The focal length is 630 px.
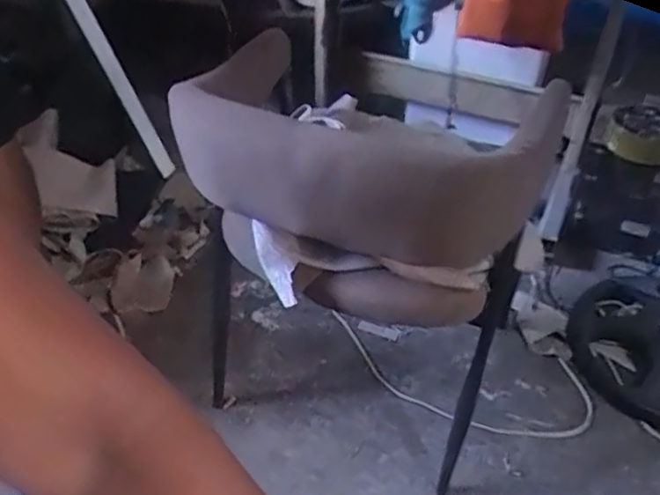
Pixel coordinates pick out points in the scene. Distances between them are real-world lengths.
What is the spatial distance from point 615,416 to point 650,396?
114 millimetres

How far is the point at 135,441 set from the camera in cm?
28.8

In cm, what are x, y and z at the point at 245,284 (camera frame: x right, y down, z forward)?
(-22.1, 9.8, 165.2)

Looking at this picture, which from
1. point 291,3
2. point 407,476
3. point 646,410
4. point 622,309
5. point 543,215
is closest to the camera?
point 407,476

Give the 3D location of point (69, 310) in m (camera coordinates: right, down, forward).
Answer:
(-0.119, 0.029, 0.288)

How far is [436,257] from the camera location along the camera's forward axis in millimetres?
777

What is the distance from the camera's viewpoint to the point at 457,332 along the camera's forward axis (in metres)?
1.447

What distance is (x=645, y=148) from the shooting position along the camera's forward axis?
1381mm

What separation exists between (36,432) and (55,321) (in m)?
0.048

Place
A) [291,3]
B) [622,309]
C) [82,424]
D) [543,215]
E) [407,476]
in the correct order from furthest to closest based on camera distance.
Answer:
[291,3]
[543,215]
[622,309]
[407,476]
[82,424]

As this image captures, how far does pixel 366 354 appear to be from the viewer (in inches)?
58.24

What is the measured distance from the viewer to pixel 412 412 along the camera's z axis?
4.412 ft

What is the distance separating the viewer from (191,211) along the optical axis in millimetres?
1872

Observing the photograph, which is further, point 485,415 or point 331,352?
point 331,352

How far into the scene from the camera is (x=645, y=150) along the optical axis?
138.0 centimetres

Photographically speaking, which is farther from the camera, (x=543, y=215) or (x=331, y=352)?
(x=543, y=215)

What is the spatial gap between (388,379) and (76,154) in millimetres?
1153

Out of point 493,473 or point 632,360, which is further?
point 632,360

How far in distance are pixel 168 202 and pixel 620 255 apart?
50.44 inches

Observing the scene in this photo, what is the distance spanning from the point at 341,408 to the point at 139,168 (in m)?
1.129

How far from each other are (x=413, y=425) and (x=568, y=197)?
755 mm

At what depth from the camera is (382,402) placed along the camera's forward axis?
1.357 meters

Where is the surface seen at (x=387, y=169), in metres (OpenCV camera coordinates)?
(0.063, -0.085, 0.685)
